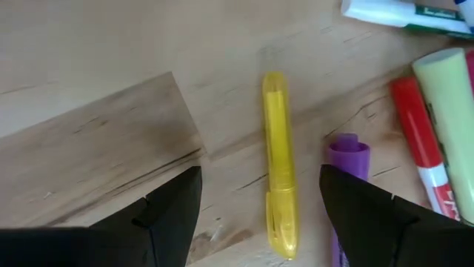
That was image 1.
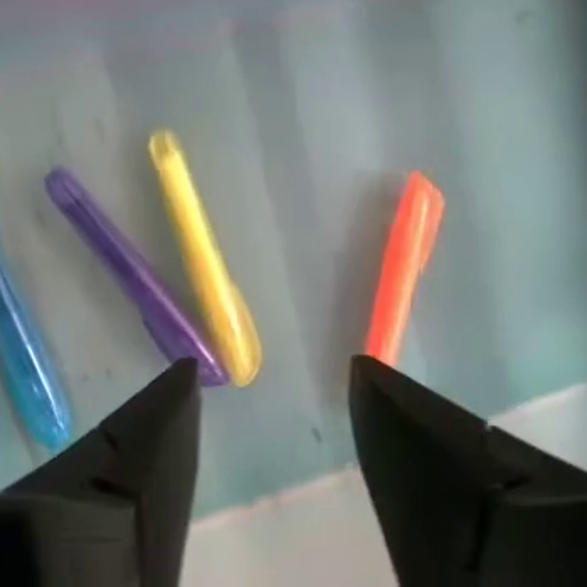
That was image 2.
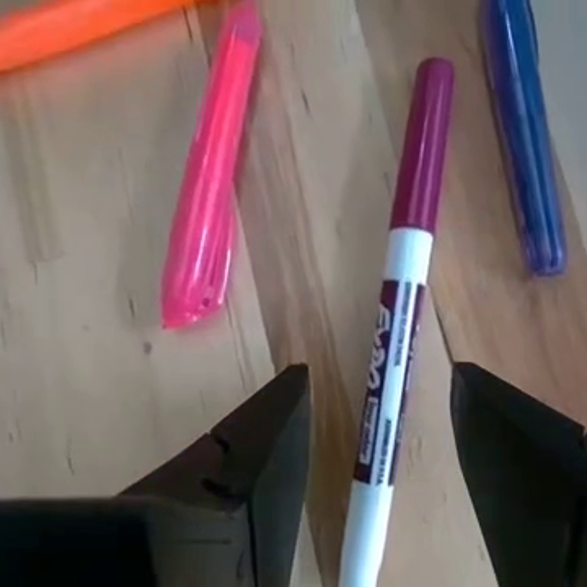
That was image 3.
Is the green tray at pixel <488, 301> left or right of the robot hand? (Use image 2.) Easy: right.
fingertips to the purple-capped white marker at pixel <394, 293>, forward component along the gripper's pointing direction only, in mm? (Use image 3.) About 26 millimetres, forward only.
